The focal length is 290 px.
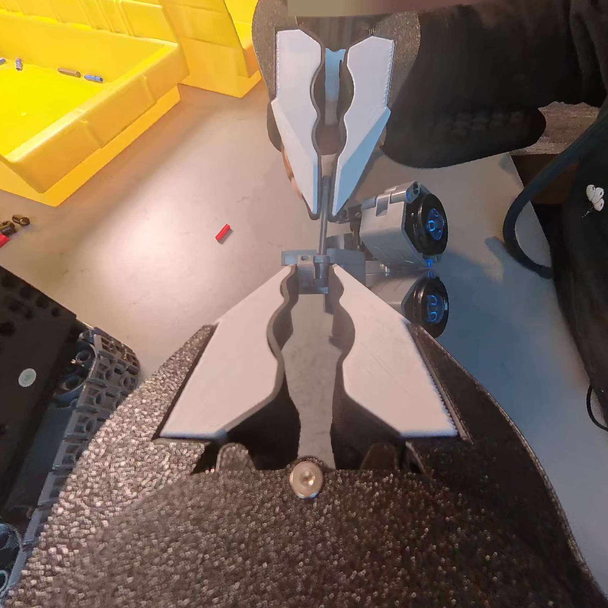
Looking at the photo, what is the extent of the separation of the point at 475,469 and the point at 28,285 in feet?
0.551

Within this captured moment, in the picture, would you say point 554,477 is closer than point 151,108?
Yes

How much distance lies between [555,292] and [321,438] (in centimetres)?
19.6

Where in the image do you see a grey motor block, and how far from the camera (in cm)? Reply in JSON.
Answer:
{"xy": [391, 226], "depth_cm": 13.1}

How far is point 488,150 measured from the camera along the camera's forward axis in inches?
10.57

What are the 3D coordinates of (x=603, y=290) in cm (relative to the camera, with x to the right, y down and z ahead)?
(19.4, -0.9, 17.5)

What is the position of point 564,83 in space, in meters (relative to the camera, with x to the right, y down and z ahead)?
(0.237, -0.199, 0.243)

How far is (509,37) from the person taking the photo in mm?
227

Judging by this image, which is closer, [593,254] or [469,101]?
[593,254]

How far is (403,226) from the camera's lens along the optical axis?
0.421 feet

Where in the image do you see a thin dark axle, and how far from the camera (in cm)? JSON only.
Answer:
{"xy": [322, 232], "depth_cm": 15.0}

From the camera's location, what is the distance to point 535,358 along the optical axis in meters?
0.178

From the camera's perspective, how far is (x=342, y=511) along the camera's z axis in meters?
0.048

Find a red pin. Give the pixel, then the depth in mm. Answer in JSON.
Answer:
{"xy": [222, 232], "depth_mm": 231}

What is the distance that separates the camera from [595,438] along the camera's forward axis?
0.510 ft

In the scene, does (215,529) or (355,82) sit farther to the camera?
(355,82)

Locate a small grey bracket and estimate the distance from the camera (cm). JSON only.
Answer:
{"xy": [306, 258], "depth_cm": 14.5}

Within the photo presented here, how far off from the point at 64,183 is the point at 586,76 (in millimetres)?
454

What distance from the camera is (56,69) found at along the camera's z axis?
14.34 inches

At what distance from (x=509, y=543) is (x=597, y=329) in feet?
0.664

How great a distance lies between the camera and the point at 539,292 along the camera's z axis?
20.0cm
